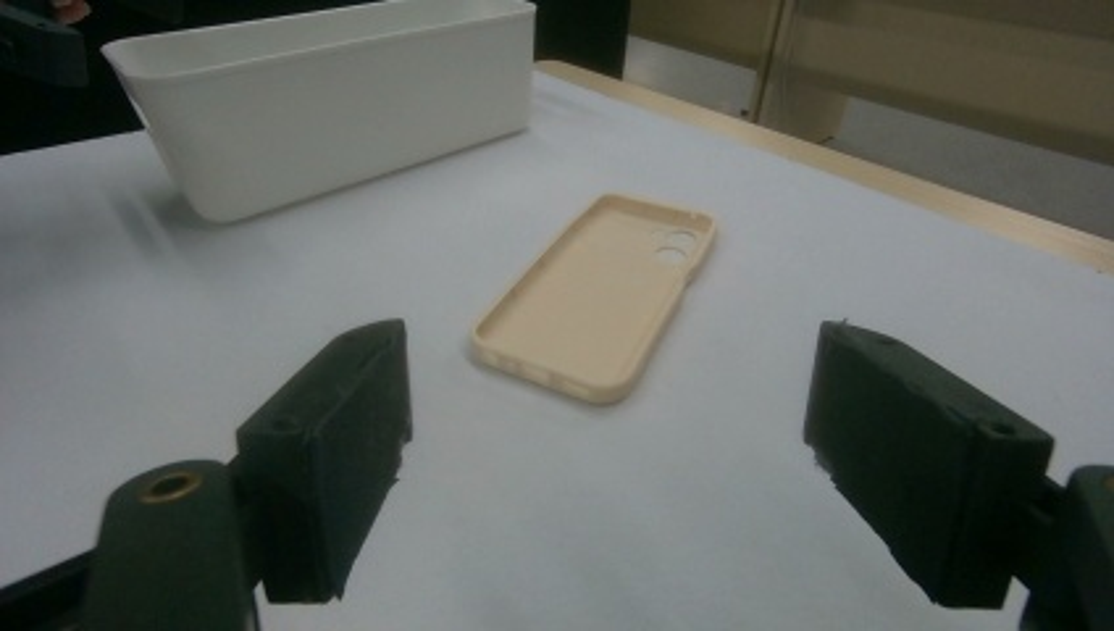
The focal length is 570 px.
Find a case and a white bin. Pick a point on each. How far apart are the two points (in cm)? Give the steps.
Case: pixel (566, 335), depth: about 28.4 cm
White bin: pixel (295, 103), depth: about 34.6 cm
Difference across the image: about 21.4 cm
Depth difference = 34.6 - 28.4 = 6.2 cm
Straight-line distance = sqrt(difference across the image^2 + depth difference^2) = sqrt(21.4^2 + 6.2^2) = 22.3 cm
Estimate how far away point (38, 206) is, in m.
0.378
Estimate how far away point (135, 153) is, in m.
0.442
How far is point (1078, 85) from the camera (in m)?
1.265
